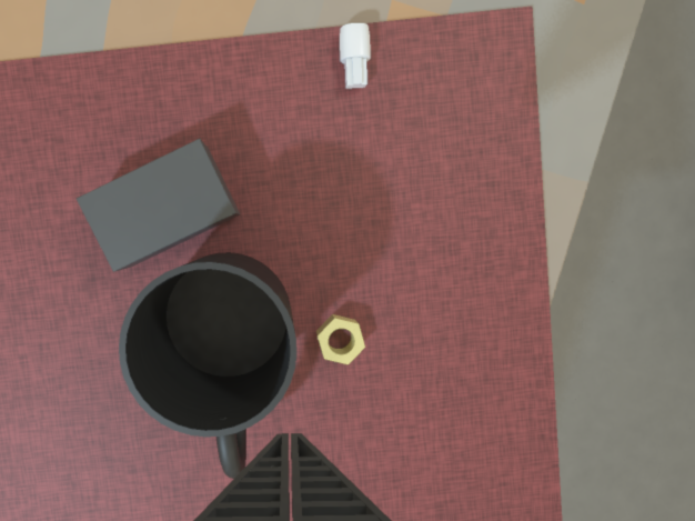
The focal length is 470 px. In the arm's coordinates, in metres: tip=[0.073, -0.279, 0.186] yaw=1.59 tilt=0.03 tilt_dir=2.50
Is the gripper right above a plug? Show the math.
Plug: pixel (354, 53)
Where the gripper would land: (282, 329)
Error right in the picture ≈ 0.044 m
Error up in the picture ≈ 0.161 m
Picture right, in the arm's axes = (cos(yaw), sin(yaw)) = (cos(1.59), sin(1.59)) = (-0.019, 1.000)
Picture up, in the arm's axes = (-sin(yaw), cos(yaw)) = (-1.000, -0.019)
Move = error right × picture right + error up × picture up = 0.044 × (-0.019, 1.000) + 0.161 × (-1.000, -0.019) = (-0.162, 0.041) m
New position = tip + move = (0.073, -0.279) + (-0.162, 0.041) = (-0.089, -0.238) m
Length of the move = √((-0.162)² + 0.041²) = 0.167 m
Lined up (within 0.02 m)? 0.167 ≥ 0.02, so no
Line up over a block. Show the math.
Block: pixel (158, 206)
Where the gripper would land: (282, 329)
Error right in the picture ≈ -0.068 m
Error up in the picture ≈ 0.075 m
Picture right, in the arm's axes = (cos(yaw), sin(yaw)) = (cos(1.59), sin(1.59)) = (-0.019, 1.000)
Picture up, in the arm's axes = (-sin(yaw), cos(yaw)) = (-1.000, -0.019)
Move = error right × picture right + error up × picture up = -0.068 × (-0.019, 1.000) + 0.075 × (-1.000, -0.019) = (-0.074, -0.069) m
New position = tip + move = (0.073, -0.279) + (-0.074, -0.069) = (-0.001, -0.348) m
Length of the move = √((-0.074)² + (-0.069)²) = 0.101 m
Lined up before moving (within 0.02 m)? 0.101 ≥ 0.02, so no
